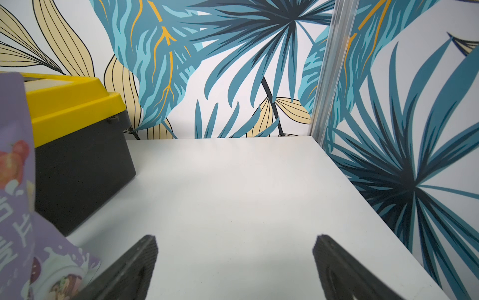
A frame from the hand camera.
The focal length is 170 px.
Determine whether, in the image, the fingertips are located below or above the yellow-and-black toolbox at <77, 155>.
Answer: below
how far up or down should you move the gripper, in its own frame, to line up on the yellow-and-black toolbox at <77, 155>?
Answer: 2.5 cm down
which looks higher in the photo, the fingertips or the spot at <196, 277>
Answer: the fingertips
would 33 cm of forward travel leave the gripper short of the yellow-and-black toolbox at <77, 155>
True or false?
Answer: false
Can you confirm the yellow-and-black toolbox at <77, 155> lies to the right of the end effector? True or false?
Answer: false
